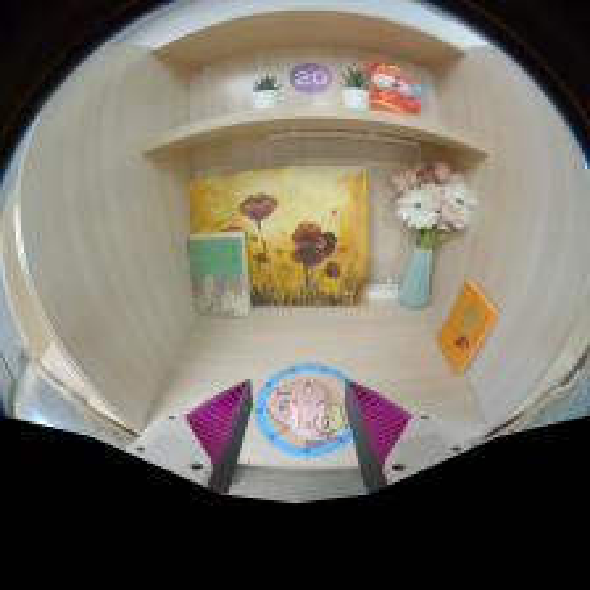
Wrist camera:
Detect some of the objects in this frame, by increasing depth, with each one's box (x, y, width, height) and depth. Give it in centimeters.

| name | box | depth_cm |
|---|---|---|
| orange book | [437, 279, 63, 95] | 41.9 |
| pink and white flower bouquet | [390, 161, 87, 89] | 42.2 |
| light blue vase | [398, 245, 34, 66] | 58.3 |
| yellow flower painting | [190, 166, 176, 140] | 59.2 |
| green book | [190, 229, 60, 87] | 61.0 |
| white power strip | [366, 284, 32, 16] | 69.6 |

